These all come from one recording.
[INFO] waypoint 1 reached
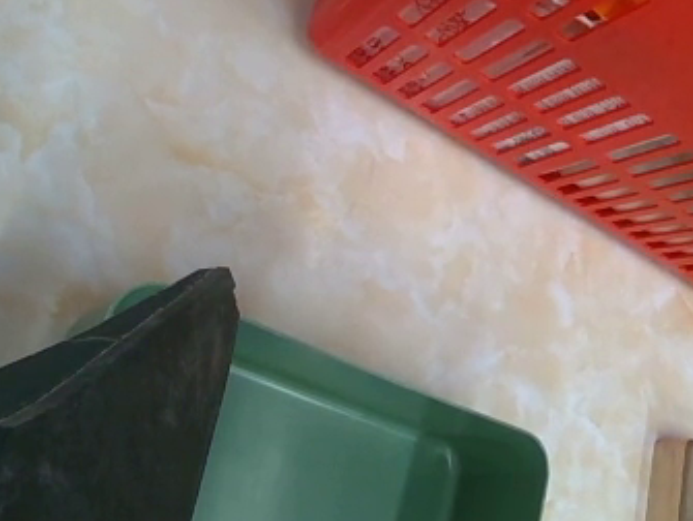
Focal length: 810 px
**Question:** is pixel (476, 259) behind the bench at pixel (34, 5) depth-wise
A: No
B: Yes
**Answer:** B

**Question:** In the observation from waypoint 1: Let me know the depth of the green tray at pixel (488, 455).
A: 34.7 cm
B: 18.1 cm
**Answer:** A

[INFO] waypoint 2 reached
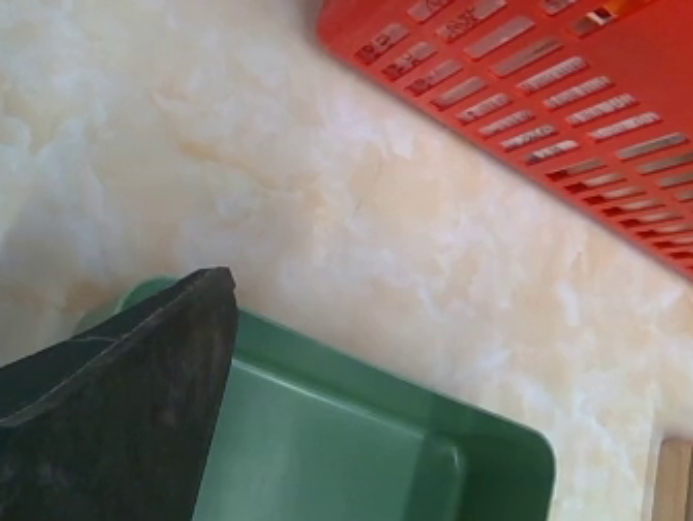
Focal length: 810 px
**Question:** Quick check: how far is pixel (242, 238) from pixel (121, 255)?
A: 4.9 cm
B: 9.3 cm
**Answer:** A

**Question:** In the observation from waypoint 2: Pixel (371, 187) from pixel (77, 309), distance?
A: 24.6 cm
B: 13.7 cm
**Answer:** B

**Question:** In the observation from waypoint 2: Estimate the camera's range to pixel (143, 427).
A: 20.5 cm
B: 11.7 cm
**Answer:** B

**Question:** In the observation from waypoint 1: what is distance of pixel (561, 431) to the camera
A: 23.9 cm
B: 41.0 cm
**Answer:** B

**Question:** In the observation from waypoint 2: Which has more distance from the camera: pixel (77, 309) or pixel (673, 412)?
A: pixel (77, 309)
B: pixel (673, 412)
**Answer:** B

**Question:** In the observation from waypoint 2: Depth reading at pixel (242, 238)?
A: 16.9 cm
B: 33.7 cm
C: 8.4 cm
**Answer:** B

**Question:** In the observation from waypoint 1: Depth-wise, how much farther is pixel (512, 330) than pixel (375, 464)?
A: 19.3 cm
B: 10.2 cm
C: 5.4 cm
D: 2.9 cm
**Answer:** C

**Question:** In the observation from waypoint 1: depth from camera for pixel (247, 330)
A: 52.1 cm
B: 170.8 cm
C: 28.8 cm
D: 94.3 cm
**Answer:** C

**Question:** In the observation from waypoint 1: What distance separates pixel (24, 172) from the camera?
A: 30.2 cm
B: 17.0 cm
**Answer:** A

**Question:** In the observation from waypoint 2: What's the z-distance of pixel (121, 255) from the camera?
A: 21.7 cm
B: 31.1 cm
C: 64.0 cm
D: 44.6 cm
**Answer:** B

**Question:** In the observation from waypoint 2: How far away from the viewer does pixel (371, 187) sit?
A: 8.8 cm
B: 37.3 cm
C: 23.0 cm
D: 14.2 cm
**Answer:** B

